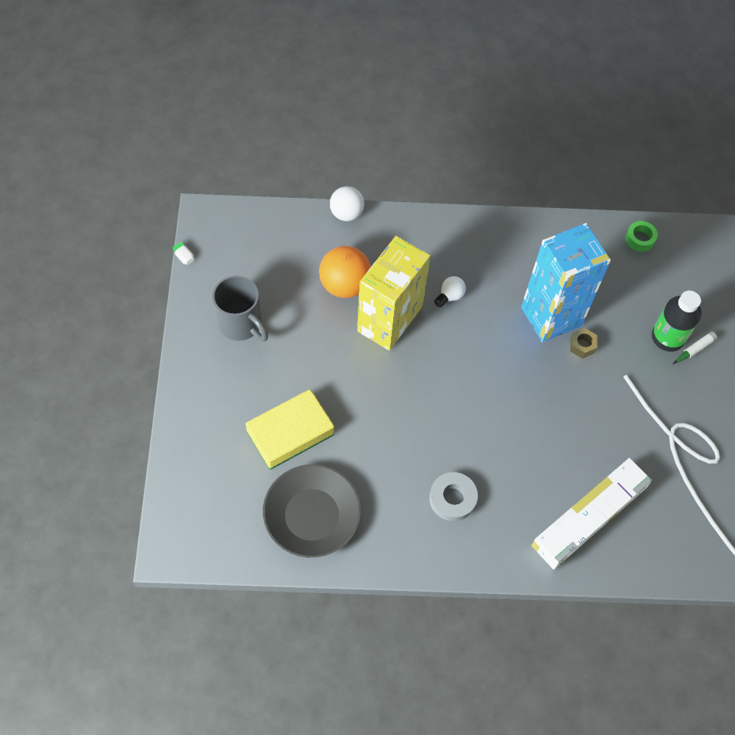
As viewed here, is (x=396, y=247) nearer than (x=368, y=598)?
Yes

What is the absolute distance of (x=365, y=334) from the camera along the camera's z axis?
67.03 inches

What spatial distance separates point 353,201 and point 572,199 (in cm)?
137.8

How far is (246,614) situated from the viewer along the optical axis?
96.64 inches

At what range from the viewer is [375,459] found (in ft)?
5.310

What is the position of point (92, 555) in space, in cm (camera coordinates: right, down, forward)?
(-63.5, 43.4, 250.4)

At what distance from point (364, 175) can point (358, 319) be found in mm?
1407

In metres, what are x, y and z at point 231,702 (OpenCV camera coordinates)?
(-0.297, 0.732, 2.368)

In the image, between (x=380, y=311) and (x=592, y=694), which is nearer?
(x=380, y=311)

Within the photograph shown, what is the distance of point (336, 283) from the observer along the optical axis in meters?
1.685

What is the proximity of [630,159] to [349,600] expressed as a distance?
1.486 m

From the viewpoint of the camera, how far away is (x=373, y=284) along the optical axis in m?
1.573

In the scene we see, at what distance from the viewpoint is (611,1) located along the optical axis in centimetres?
332.7

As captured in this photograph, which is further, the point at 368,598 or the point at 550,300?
the point at 368,598

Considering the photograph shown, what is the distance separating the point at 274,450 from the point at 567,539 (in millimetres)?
439

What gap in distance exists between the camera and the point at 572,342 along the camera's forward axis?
5.576ft

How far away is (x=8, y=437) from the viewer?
2.626m
